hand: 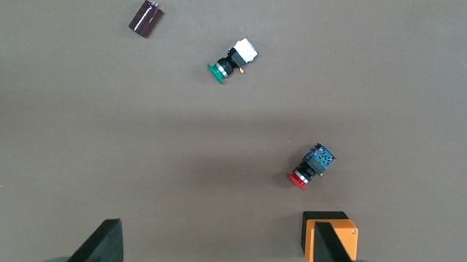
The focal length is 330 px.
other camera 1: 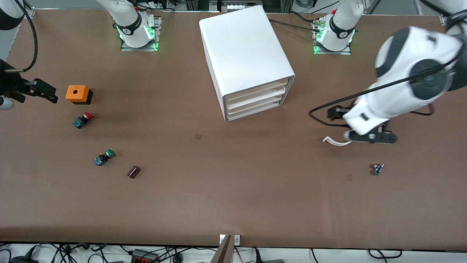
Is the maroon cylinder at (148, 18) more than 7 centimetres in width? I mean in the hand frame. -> nope
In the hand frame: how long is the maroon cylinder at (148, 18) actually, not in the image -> close to 5.3 centimetres
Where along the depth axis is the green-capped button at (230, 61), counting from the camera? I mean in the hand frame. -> Roughly 51.7 centimetres.
